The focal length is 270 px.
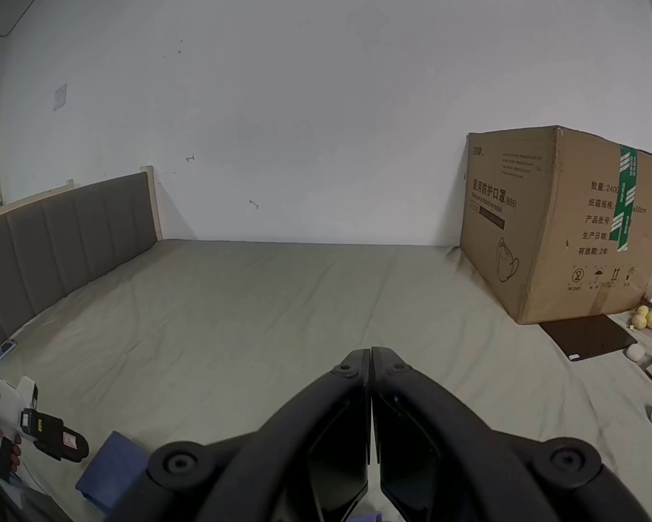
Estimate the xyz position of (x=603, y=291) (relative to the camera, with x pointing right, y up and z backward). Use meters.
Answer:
(0.756, -0.114, -0.484)

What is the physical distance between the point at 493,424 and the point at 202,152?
1399 millimetres

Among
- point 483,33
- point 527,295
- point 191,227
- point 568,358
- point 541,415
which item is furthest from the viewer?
point 191,227

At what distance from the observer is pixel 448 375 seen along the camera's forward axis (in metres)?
0.47

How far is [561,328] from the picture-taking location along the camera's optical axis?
1.681 feet

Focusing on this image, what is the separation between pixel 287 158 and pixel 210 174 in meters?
0.40

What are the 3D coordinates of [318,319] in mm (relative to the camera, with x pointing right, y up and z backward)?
(-21, -145, -673)

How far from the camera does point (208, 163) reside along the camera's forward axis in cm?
115.9

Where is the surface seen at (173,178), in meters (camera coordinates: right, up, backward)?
(-0.786, 0.384, -1.216)

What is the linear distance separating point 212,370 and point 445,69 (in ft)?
4.13

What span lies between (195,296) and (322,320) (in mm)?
406

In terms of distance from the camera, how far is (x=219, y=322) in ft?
2.18

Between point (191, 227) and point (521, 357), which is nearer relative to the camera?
point (521, 357)

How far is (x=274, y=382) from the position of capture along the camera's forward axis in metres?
0.49

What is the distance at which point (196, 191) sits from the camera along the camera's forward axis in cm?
122.2

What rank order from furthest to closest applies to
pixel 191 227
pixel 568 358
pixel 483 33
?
pixel 191 227 > pixel 483 33 > pixel 568 358

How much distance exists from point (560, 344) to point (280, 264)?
904mm

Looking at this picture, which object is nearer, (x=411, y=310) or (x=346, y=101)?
(x=411, y=310)

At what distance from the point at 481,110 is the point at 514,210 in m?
0.57

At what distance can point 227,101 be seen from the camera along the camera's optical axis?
103.4cm

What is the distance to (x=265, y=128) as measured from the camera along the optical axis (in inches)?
41.77

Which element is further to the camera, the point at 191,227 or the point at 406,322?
the point at 191,227

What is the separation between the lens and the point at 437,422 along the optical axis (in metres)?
0.06
